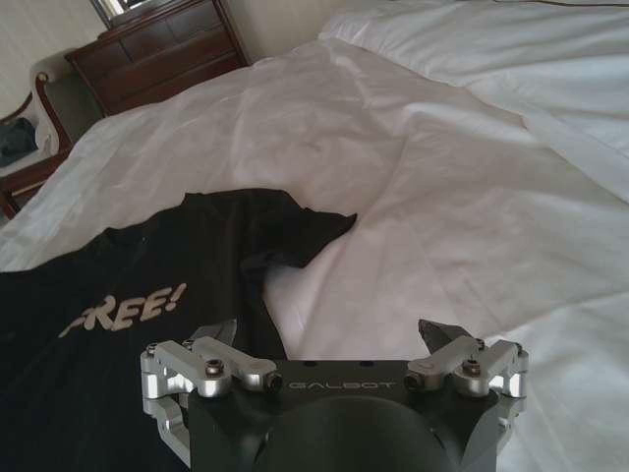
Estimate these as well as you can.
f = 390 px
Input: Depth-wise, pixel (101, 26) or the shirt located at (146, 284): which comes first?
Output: The shirt located at (146, 284).
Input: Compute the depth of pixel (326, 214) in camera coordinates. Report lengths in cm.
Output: Approximately 52.0 cm.
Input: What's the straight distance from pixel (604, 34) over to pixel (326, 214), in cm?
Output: Approximately 38.2 cm.
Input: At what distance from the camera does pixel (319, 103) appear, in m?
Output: Approximately 0.807 m.
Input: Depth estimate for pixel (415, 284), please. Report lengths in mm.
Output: Approximately 364 mm.
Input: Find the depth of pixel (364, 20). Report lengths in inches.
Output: Approximately 43.6 in.
